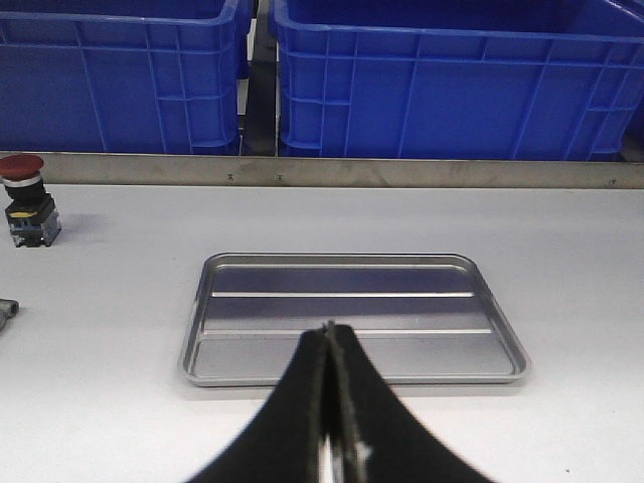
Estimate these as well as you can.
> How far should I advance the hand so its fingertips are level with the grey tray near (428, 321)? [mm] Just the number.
235
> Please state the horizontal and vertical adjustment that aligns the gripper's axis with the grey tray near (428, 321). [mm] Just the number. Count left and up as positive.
[-79, -129]
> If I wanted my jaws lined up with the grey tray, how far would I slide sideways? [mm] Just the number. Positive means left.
-79
